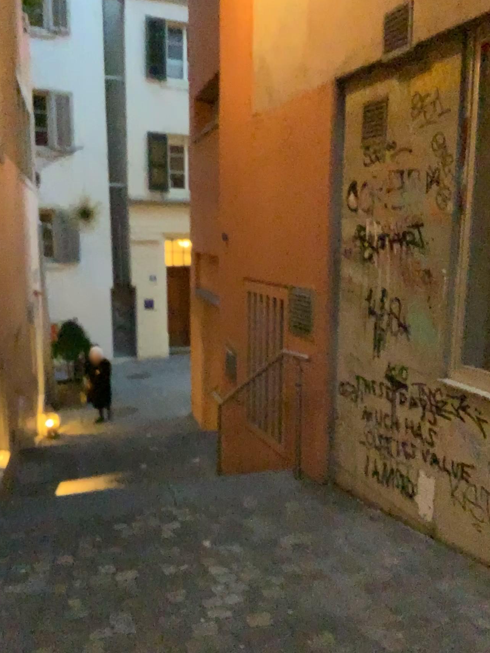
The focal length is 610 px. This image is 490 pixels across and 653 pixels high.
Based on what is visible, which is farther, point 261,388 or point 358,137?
point 261,388

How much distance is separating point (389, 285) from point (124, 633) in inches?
85.7

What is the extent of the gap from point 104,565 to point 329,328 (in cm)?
203

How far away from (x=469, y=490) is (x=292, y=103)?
2.79 metres

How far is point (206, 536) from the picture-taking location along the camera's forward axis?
127 inches

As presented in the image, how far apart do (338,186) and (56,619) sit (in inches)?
112

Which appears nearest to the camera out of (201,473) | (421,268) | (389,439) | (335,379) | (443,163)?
(443,163)

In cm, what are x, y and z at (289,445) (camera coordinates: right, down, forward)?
(34, 89, 458)

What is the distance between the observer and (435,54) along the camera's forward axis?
9.76 ft

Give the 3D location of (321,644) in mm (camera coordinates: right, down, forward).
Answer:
(280, 1167, 2236)

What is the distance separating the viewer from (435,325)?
3.08 metres

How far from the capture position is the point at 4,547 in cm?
315

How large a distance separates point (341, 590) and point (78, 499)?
1943 mm

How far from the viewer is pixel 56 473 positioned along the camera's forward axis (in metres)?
4.48

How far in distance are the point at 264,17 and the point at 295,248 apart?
181 centimetres

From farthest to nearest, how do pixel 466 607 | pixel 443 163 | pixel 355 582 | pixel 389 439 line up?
pixel 389 439, pixel 443 163, pixel 355 582, pixel 466 607

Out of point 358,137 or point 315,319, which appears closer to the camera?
point 358,137

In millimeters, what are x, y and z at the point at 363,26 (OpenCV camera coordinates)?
(667, -1684, 3401)

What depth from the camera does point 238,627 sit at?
7.74 feet

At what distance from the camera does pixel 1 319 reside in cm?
490

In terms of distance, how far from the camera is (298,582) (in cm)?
271

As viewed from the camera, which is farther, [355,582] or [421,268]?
[421,268]

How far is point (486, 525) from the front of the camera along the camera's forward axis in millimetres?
2781
